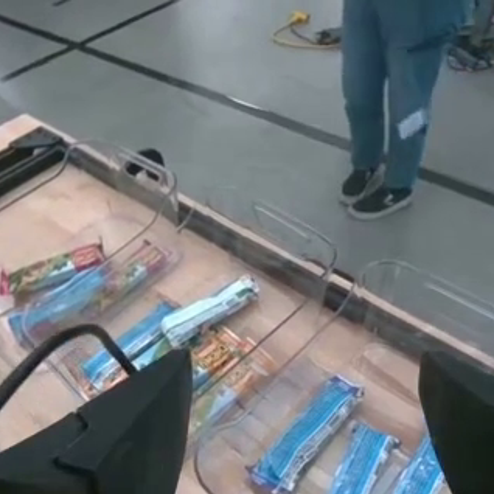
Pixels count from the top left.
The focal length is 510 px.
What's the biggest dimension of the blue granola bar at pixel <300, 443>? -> 12.6 centimeters
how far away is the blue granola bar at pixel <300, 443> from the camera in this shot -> 43.4 centimeters
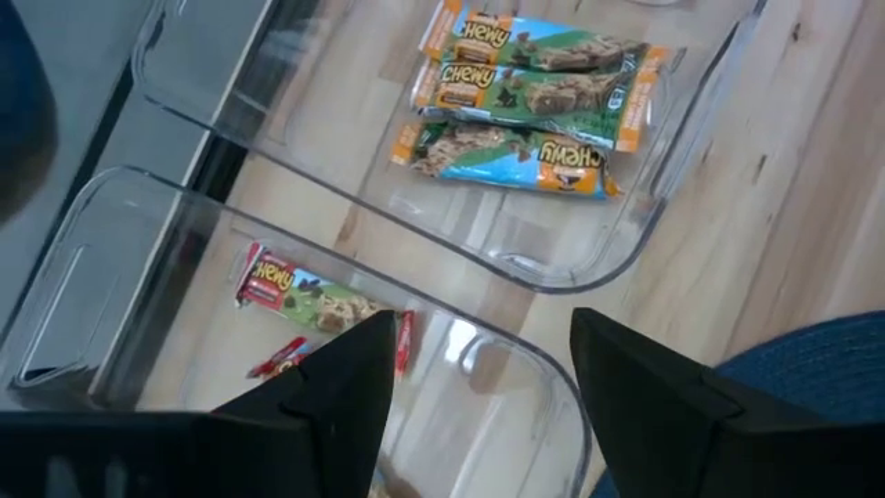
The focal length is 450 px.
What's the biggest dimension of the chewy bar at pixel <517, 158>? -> 12.3 centimeters
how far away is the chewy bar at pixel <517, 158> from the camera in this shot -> 25.0 centimeters
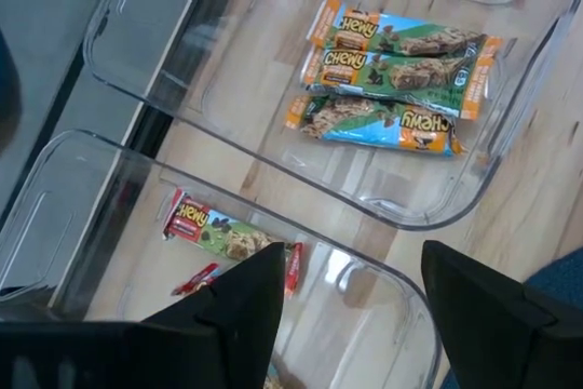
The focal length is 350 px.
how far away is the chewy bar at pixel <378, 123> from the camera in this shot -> 25.0 centimeters
